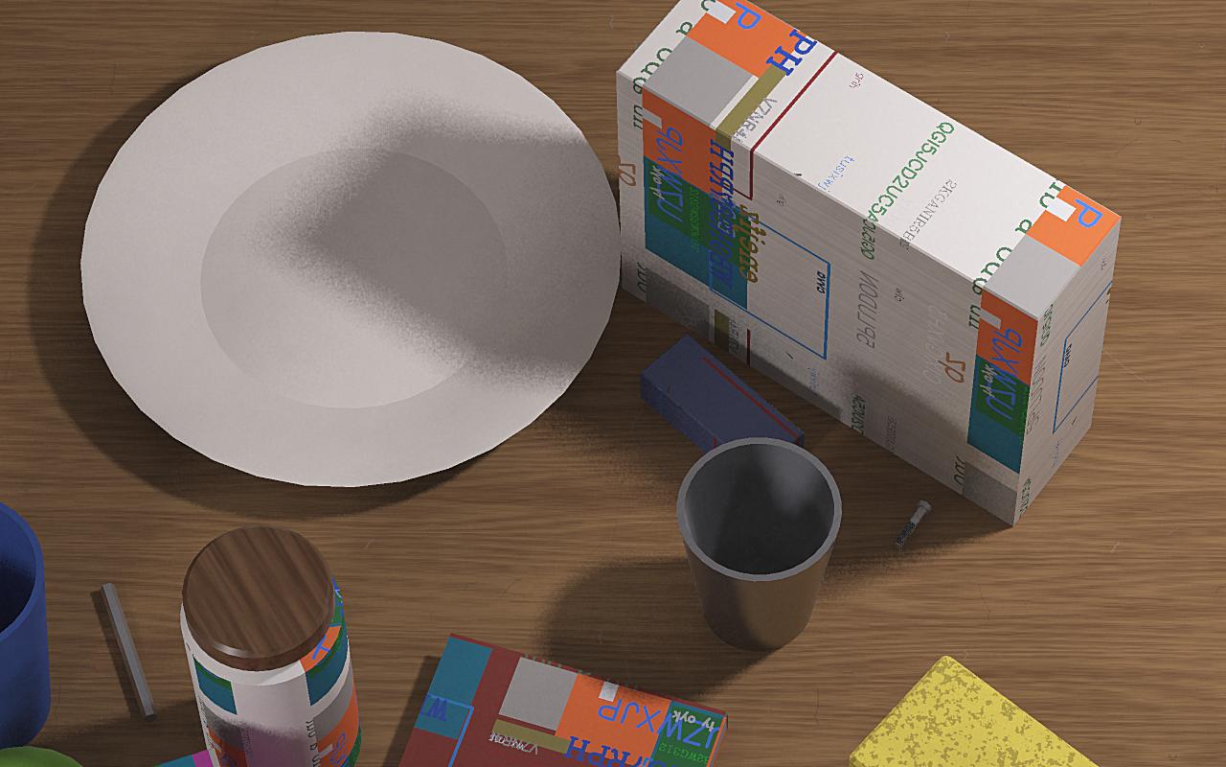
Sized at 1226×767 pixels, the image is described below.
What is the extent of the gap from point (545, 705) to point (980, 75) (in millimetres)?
374

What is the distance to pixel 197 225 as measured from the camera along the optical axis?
1.956 metres

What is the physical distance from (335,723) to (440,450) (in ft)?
0.513

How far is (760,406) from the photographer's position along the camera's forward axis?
6.186 ft

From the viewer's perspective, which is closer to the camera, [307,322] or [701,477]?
[701,477]

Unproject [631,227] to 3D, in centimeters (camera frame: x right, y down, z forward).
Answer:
(0.8, -6.6, 189.4)

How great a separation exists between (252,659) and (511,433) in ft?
0.712

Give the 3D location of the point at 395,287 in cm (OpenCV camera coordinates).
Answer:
(-9.5, -4.2, 194.1)

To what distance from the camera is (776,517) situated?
184.6 centimetres

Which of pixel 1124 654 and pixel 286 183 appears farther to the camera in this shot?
pixel 286 183

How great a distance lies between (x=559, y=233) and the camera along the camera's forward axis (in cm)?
194.3

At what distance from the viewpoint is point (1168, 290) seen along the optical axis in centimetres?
193.7

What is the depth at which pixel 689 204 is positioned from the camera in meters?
1.847

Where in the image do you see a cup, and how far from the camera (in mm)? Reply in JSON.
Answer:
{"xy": [759, 538], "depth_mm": 1860}

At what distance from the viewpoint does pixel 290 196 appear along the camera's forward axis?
6.450ft

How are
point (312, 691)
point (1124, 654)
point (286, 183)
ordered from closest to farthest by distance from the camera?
point (312, 691), point (1124, 654), point (286, 183)

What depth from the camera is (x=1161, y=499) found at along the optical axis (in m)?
1.884

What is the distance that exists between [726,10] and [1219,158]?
0.277 meters
